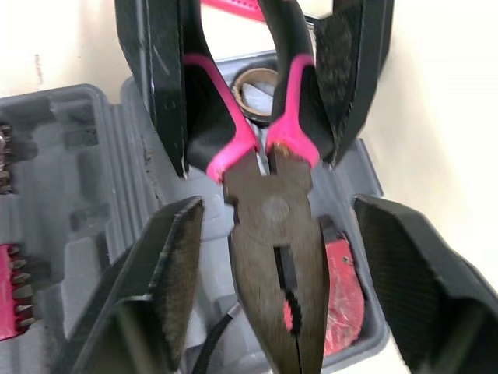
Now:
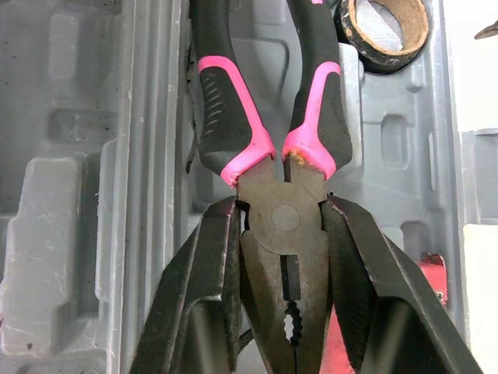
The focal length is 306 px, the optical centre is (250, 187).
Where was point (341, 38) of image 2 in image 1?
hidden
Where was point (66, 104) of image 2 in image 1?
[79, 206]
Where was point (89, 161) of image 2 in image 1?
[99, 236]
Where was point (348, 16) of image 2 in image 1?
[235, 102]
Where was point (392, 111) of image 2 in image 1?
hidden
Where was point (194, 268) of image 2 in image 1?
on the gripper
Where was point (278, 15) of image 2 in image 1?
hidden
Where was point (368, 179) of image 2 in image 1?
hidden
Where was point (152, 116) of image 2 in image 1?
[129, 199]
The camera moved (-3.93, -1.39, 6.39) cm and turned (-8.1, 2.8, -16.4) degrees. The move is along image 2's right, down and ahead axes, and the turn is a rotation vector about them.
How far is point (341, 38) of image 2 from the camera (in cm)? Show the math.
Same point in image 1: hidden, so can't triangulate
Depth ≈ 12.9 cm
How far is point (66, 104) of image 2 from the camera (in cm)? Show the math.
Same point in image 1: (79, 206)
Lens distortion: small
Corrected for the turn = (79, 206) rotated by (8.1, -2.8, 16.4) degrees = (65, 110)
Parallax in y = 110 - 104 = 6 px, too small to triangulate
Depth ≈ 11.3 cm
